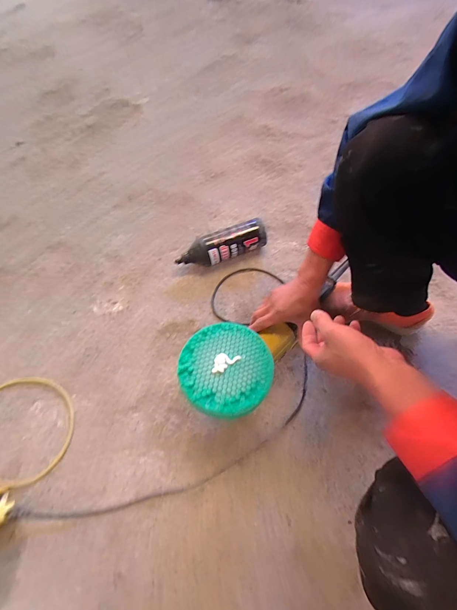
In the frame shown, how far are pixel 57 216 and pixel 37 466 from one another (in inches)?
27.74

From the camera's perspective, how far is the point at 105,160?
95.4 cm

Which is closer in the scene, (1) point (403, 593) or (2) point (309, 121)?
(1) point (403, 593)

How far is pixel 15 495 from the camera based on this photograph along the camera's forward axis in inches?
21.69

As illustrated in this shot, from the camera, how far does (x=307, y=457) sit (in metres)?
0.57

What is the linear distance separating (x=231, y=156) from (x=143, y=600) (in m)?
1.20

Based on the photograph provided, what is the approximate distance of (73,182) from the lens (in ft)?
3.05

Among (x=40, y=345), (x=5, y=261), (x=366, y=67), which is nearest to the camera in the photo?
(x=40, y=345)

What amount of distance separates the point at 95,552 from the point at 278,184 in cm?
106.4

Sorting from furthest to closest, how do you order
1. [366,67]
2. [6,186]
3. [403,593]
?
[366,67] > [6,186] > [403,593]

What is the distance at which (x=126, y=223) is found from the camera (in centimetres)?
84.6

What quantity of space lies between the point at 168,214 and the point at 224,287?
31.9 centimetres

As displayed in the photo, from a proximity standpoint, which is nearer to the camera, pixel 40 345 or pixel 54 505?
pixel 54 505

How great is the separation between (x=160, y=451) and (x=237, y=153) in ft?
3.24

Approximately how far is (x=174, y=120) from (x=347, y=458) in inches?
50.62

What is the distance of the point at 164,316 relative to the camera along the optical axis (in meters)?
0.72

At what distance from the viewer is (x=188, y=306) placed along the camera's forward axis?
0.73m

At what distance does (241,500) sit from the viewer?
0.55m

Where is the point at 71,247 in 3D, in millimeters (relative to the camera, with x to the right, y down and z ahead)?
(-474, -172, 821)

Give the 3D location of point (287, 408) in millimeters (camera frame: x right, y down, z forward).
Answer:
(134, 234, 618)

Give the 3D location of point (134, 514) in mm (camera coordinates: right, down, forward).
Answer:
(-187, 414, 540)

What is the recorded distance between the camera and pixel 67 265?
793 millimetres
